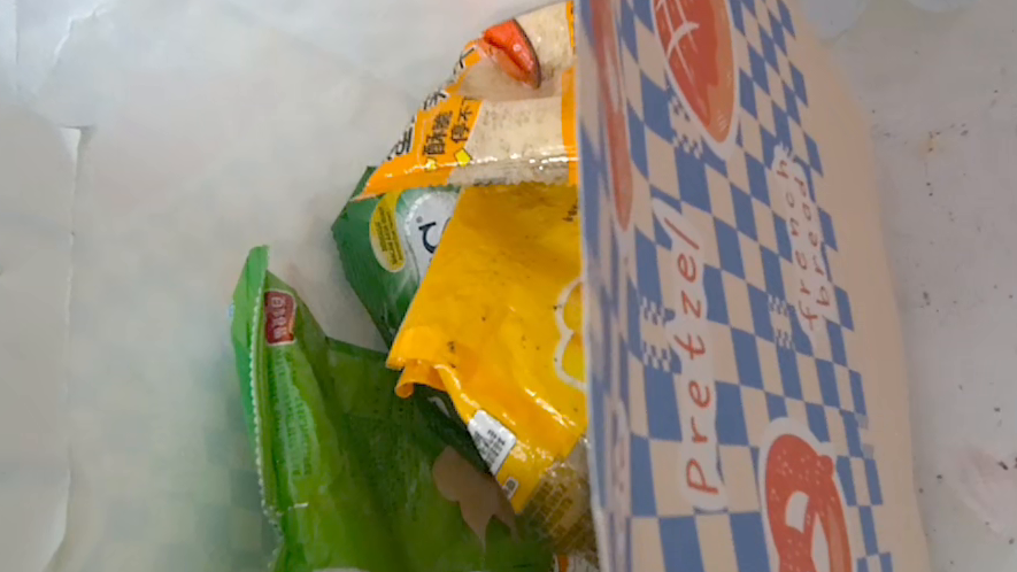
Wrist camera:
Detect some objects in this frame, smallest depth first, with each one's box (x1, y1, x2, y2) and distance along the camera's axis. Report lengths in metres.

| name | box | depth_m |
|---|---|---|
| yellow snack packet | [387, 184, 592, 551] | 0.220 |
| orange snack packet | [357, 0, 577, 199] | 0.230 |
| green snack packet | [332, 187, 459, 343] | 0.311 |

